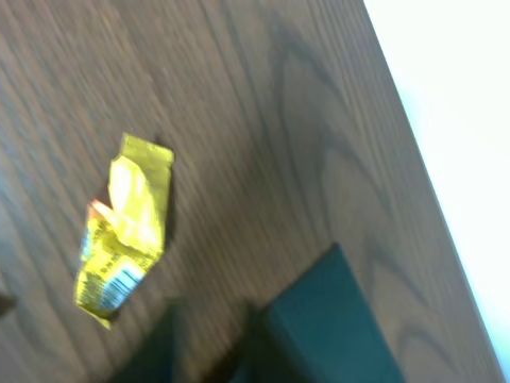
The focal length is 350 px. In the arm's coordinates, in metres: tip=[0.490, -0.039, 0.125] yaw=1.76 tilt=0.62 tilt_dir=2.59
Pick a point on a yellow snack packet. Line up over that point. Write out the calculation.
Yellow snack packet: at (122, 249)
Where the gripper would land: (123, 251)
Offset right in the picture ≈ -0.001 m
Offset up in the picture ≈ 0.001 m
Picture right, in the arm's axes = (cos(yaw), sin(yaw)) = (cos(1.76), sin(1.76)) = (-0.188, 0.982)
Picture up, in the arm's axes = (-sin(yaw), cos(yaw)) = (-0.982, -0.188)
Move = offset right × picture right + offset up × picture up = -0.001 × (-0.188, 0.982) + 0.001 × (-0.982, -0.188) = (-0.001, -0.001) m
Target = tip + move = (0.490, -0.039) + (-0.001, -0.001) = (0.489, -0.040) m
Length of the move = √((-0.001)² + (-0.001)²) = 0.001 m
Lined up already (within 0.02 m)? 0.001 < 0.02, so yes
